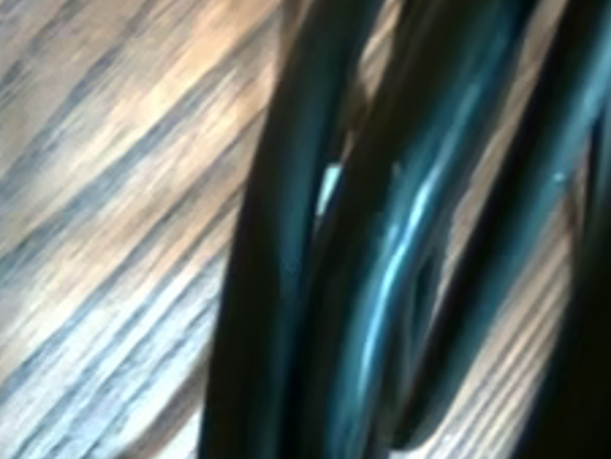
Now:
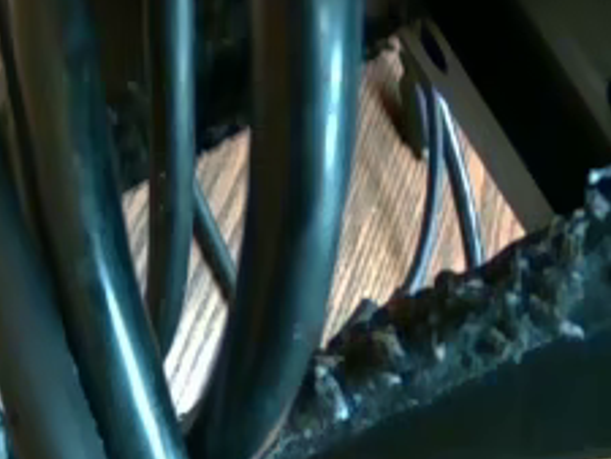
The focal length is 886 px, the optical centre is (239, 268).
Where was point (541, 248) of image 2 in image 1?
moved
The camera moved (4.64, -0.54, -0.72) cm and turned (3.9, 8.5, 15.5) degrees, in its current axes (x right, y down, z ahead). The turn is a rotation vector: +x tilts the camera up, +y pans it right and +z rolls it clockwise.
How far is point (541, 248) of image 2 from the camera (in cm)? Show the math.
Match in image 1: it moved, so can't triangulate
Depth by eye ≈ 7.1 cm
